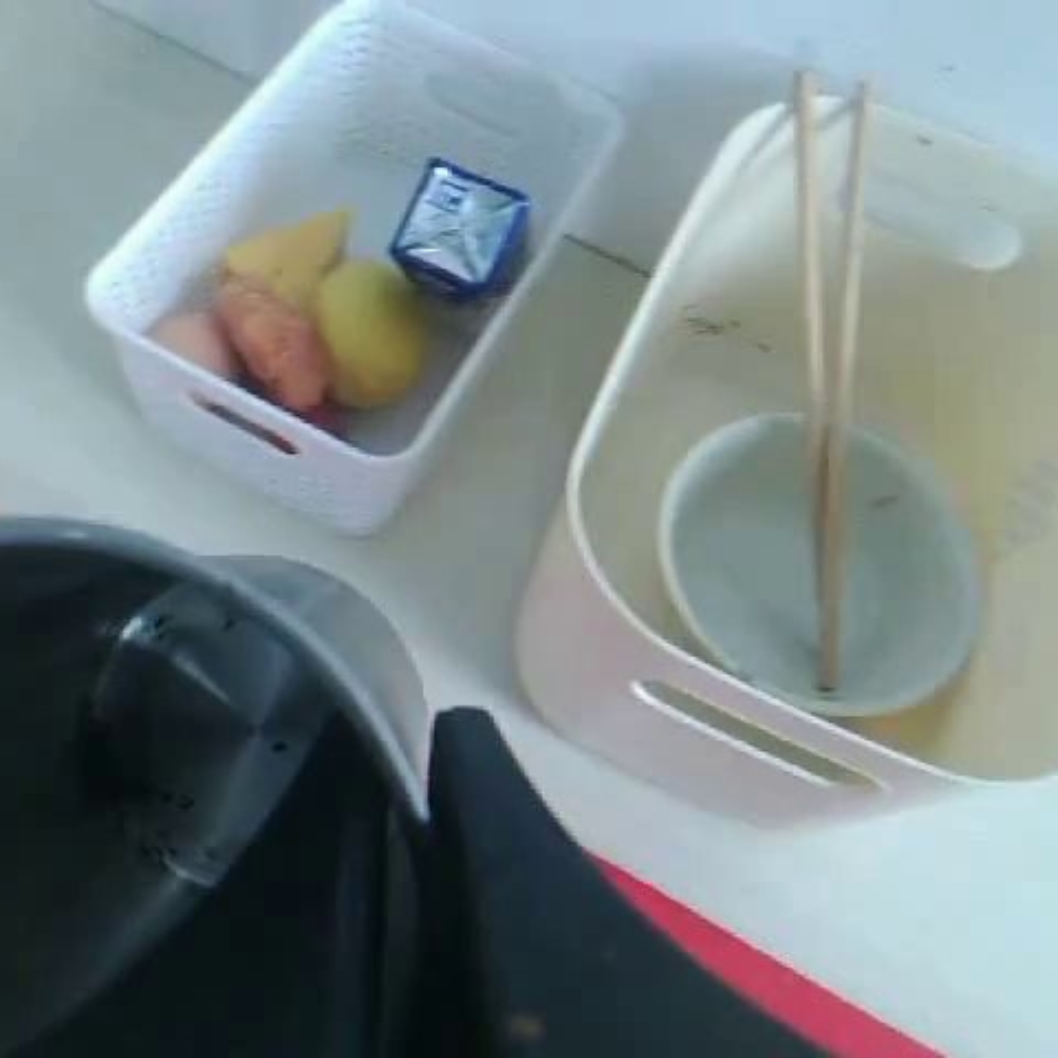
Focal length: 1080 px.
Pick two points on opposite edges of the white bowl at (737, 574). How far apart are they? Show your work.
Real size ≈ 12.8 cm
Edges: (701, 443), (936, 691)
Size in the image = √((936 - 701)² + (691 - 443)²) = 342 px
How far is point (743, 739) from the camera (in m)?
0.37
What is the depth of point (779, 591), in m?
0.47
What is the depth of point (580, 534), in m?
0.33
